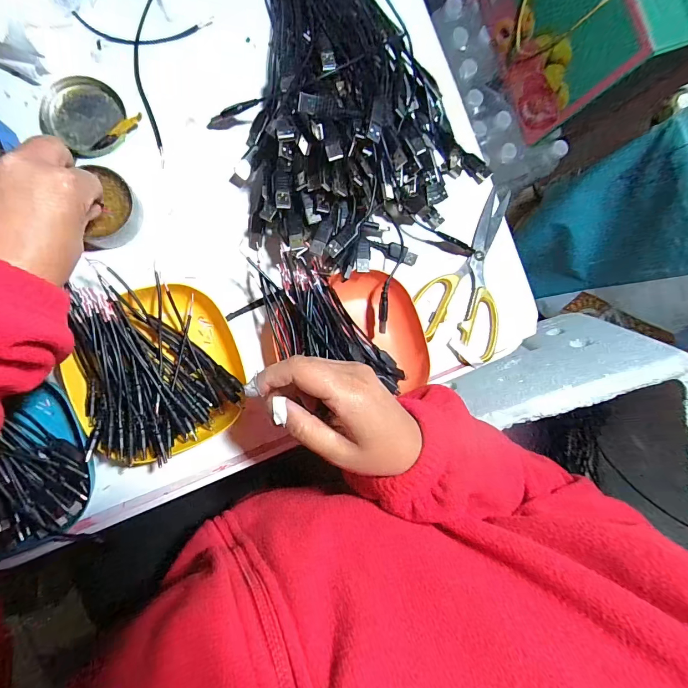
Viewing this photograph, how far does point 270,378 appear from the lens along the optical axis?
24.4 centimetres

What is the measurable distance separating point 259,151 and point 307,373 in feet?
0.750

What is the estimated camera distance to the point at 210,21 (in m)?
0.350

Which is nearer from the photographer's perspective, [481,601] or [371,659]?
[371,659]

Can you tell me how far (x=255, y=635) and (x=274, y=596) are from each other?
0.98 inches

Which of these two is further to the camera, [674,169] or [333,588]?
[674,169]

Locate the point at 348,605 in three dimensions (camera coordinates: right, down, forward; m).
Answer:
(0.003, 0.157, 0.222)

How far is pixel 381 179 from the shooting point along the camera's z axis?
0.321 m

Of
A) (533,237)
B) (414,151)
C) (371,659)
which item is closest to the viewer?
(371,659)

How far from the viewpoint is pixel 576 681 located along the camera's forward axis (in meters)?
0.177

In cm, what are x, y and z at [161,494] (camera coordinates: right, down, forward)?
(-17.0, 14.0, 33.6)

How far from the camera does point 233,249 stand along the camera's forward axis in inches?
13.99

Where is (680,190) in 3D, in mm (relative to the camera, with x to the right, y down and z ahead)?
(387, -176, 442)

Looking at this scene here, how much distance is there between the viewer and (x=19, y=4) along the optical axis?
0.309 metres

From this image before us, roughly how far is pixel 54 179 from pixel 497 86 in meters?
0.782

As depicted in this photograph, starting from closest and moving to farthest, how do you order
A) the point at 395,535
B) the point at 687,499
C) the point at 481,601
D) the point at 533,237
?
1. the point at 481,601
2. the point at 395,535
3. the point at 687,499
4. the point at 533,237

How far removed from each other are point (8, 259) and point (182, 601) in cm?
23.2

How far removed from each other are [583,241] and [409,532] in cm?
55.1

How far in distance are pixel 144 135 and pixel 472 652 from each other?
45.4 cm

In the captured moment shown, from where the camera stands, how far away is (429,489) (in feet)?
0.889

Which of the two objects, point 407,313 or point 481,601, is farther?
point 407,313

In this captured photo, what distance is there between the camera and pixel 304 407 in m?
0.264

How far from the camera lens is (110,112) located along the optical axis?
33.3 centimetres
